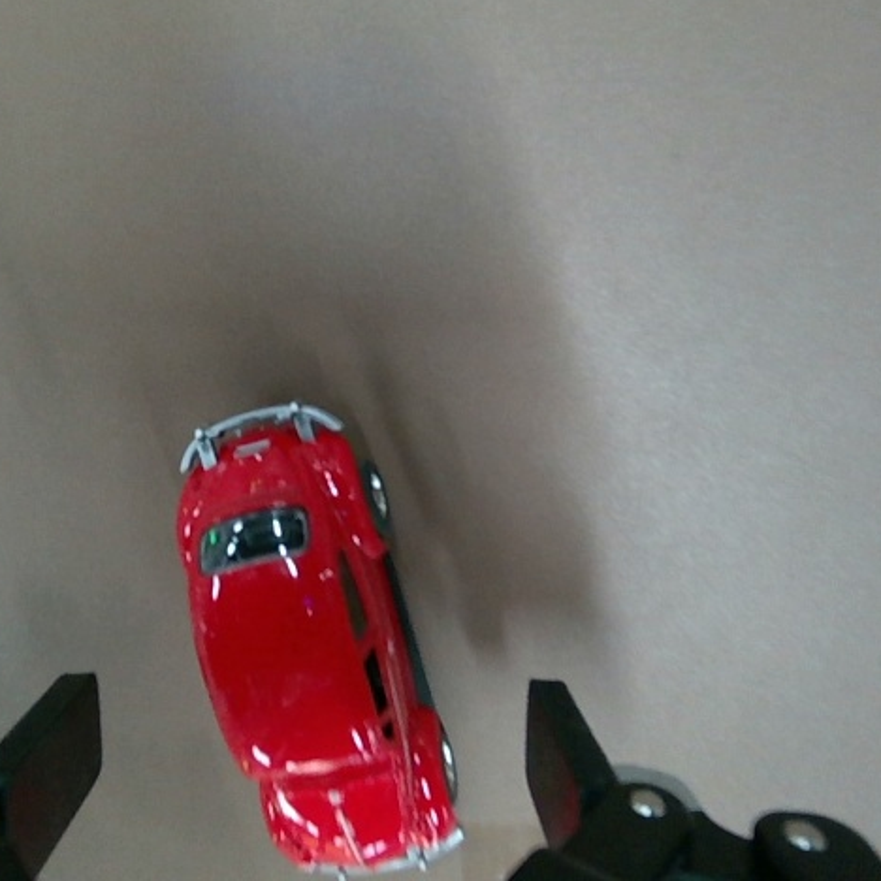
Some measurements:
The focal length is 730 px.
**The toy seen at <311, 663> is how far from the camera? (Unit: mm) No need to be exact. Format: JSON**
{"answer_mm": 146}

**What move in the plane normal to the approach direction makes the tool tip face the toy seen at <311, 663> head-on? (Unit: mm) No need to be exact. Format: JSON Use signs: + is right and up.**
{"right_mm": -1, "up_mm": 15}

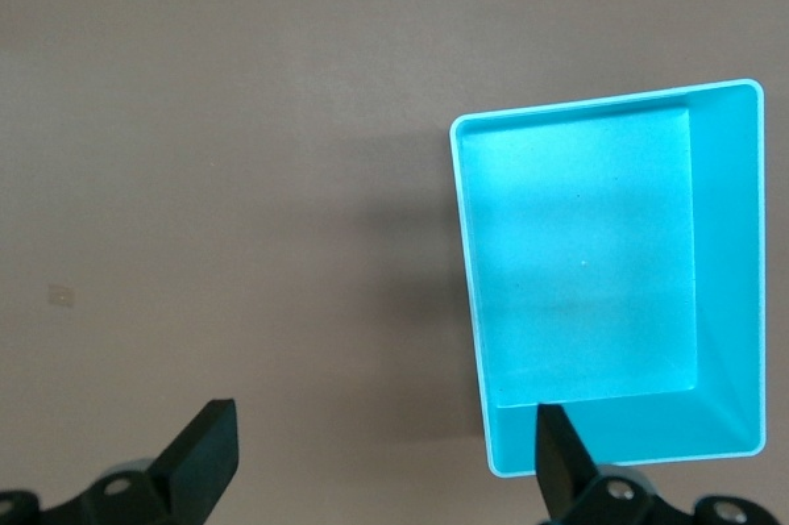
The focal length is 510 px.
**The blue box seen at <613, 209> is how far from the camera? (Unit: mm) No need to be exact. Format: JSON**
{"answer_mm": 502}

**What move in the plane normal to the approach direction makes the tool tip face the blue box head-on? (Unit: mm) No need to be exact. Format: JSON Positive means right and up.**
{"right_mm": 200, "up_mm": 41}

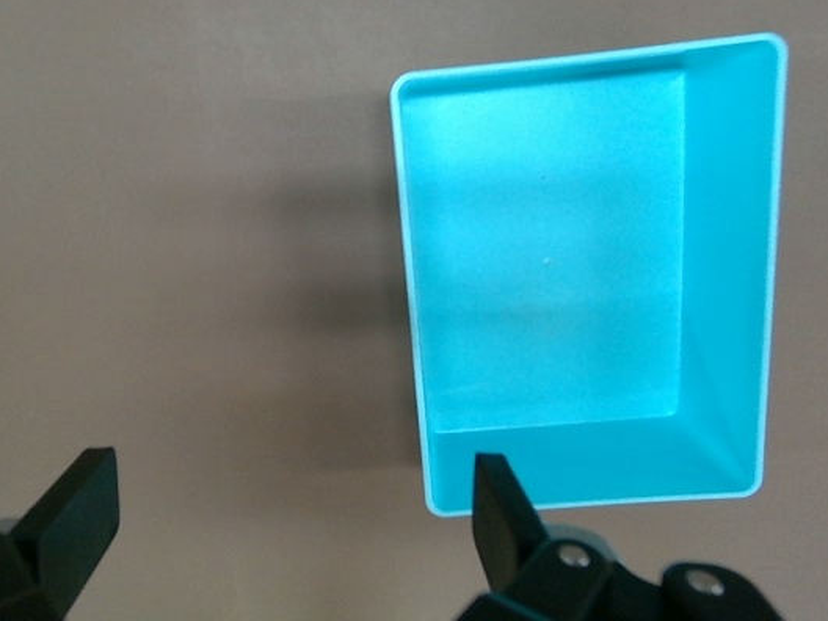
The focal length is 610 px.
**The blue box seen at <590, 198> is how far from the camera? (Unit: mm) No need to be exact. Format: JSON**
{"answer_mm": 486}

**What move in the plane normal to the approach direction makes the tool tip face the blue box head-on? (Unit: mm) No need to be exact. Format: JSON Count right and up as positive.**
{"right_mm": 214, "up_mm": 61}

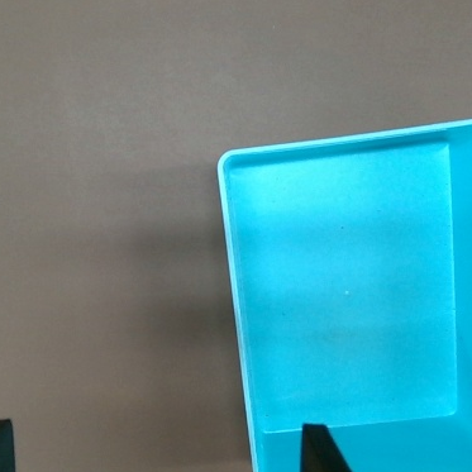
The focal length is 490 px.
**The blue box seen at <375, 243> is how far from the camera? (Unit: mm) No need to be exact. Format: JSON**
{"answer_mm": 498}

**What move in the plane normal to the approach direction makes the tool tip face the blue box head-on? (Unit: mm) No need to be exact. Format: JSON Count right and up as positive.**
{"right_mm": 198, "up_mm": 35}

